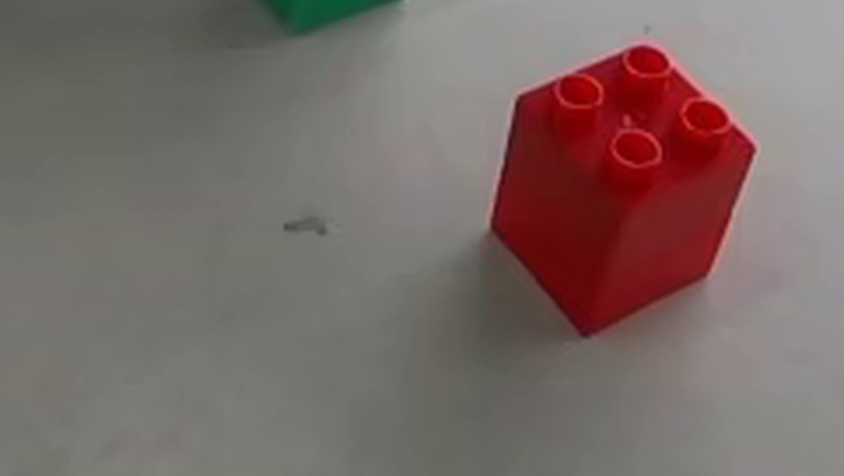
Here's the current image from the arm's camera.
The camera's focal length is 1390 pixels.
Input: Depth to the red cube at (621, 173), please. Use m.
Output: It's 0.227 meters away.
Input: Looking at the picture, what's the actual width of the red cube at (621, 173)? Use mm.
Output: About 45 millimeters across.
